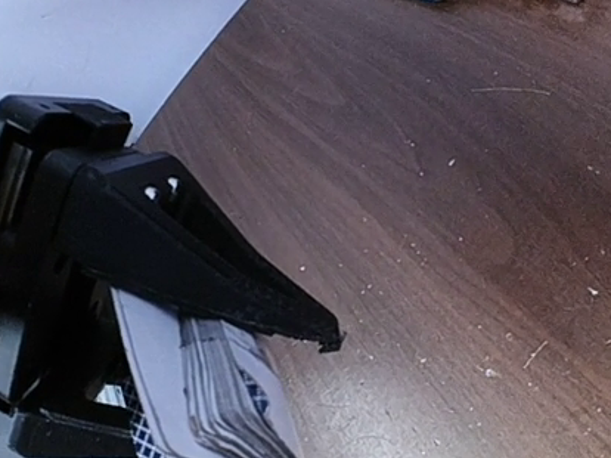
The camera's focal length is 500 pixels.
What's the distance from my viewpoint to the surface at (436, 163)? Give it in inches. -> 12.4 inches.
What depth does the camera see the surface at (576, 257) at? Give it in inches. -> 9.4 inches.
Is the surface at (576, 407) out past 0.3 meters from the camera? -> No.
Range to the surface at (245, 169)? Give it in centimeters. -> 43.2 centimeters.
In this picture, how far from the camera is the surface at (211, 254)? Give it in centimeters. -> 11.8 centimeters.
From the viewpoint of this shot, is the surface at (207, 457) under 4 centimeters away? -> No.
